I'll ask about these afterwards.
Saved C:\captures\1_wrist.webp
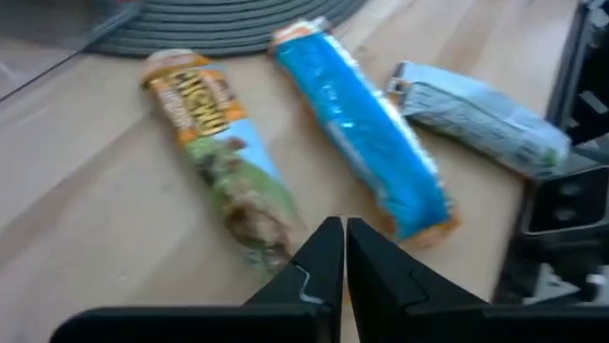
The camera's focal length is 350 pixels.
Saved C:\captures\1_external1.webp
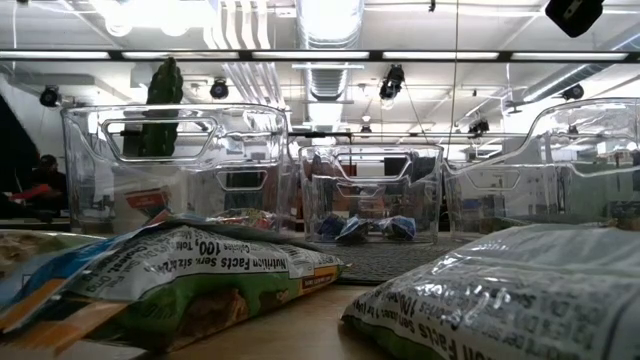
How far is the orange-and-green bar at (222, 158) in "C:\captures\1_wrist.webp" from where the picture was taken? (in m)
About 0.139 metres.
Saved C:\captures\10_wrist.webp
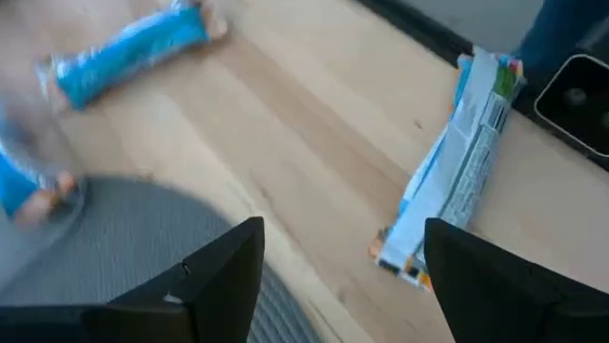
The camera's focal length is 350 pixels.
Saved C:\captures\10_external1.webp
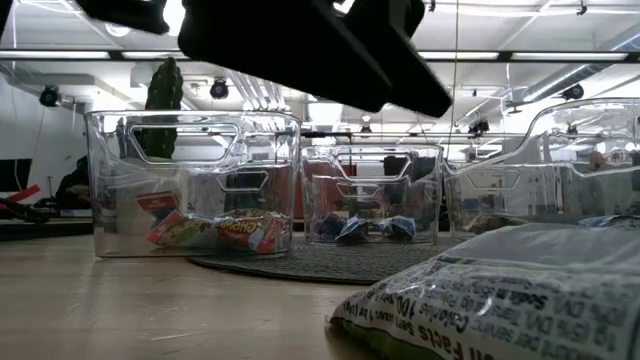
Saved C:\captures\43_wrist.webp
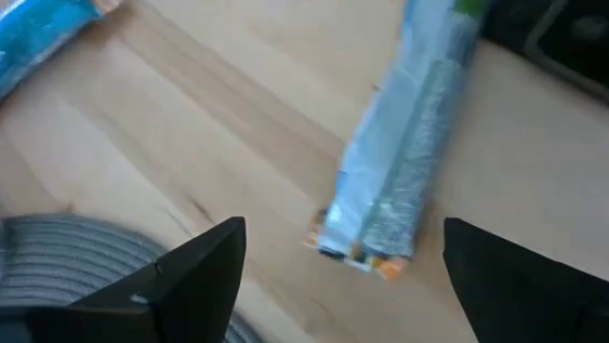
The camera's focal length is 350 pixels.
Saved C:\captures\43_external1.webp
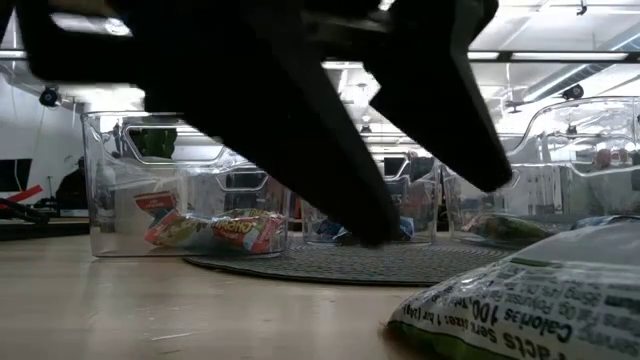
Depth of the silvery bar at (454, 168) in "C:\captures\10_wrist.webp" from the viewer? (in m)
About 0.159 metres.
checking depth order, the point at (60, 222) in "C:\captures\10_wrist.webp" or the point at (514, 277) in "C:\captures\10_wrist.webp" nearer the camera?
The point at (514, 277) in "C:\captures\10_wrist.webp".
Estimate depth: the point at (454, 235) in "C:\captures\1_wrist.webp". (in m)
About 0.202 metres.
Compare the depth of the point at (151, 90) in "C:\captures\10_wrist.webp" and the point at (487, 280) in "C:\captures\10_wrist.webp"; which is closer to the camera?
The point at (487, 280) in "C:\captures\10_wrist.webp".
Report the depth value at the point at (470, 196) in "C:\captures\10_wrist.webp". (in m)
About 0.162 metres.
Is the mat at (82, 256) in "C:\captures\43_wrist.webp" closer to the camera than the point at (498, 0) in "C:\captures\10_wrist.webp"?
Yes.
